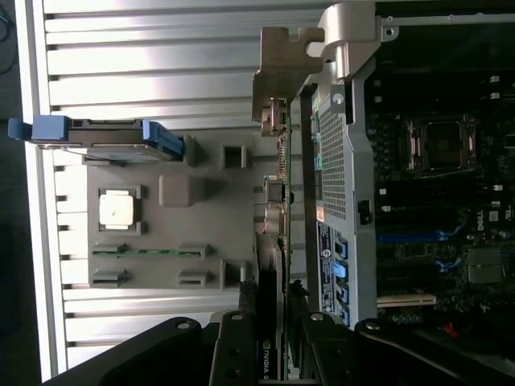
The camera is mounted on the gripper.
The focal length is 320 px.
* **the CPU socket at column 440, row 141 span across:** 8.6 cm
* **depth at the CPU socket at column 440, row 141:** 40.1 cm
